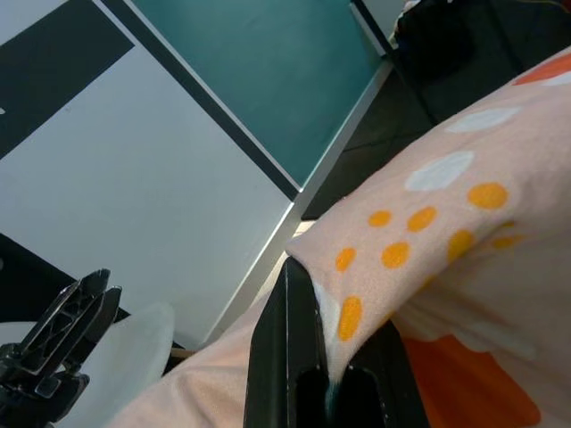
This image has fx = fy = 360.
estimated depth of the spot at (5, 149)	100.8cm
camera-to-spot at (19, 399) distance	25.1cm
the spot at (378, 283) observed depth	6.6cm
Distance (the spot at (5, 149), the spot at (359, 300))	124.7cm
depth of the spot at (373, 308)	6.4cm
more distant: the spot at (467, 292) or the spot at (358, 301)	the spot at (467, 292)
range to the spot at (359, 300)	6.6cm
